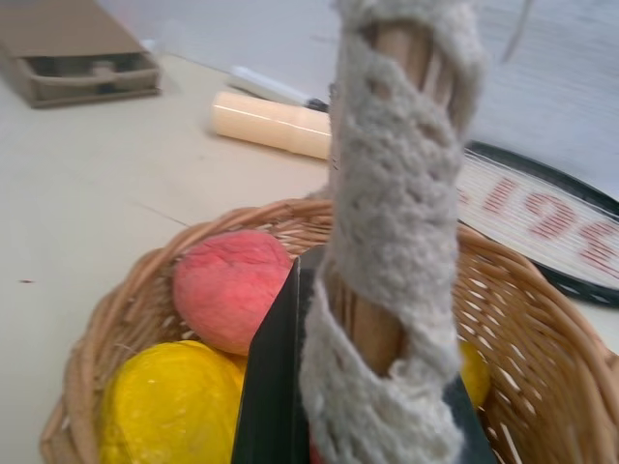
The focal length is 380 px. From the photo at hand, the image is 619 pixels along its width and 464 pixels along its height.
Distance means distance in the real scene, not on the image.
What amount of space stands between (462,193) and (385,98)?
0.487 meters

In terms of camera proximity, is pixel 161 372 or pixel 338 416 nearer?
pixel 338 416

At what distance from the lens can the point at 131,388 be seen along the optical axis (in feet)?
0.459

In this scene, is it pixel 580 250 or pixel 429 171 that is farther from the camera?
pixel 580 250

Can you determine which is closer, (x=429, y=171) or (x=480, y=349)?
(x=429, y=171)

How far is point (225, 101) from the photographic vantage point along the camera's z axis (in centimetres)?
46.2

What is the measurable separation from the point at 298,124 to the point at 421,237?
0.441 m

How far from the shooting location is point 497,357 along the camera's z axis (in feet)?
0.701

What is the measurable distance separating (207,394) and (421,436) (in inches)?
4.59

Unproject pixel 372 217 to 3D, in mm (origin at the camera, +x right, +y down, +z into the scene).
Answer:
(9, -2, 51)

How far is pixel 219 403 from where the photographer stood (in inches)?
5.74

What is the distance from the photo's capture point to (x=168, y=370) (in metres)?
0.147

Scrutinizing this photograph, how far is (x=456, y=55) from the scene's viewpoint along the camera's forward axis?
0.158ft

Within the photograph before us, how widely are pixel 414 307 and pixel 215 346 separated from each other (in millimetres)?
140

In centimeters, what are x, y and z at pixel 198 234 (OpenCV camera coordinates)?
(-5.4, 0.1, 19.6)

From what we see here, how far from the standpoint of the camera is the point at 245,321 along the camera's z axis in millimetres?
168

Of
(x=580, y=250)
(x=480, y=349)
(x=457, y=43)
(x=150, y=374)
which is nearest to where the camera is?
(x=457, y=43)

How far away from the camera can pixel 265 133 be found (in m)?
0.482

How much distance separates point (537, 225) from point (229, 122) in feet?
1.305

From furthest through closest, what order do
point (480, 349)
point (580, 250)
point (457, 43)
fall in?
point (580, 250) > point (480, 349) > point (457, 43)

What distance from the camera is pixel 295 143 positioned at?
0.487 m

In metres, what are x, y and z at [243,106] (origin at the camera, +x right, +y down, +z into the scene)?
(-0.075, -0.153, 0.467)
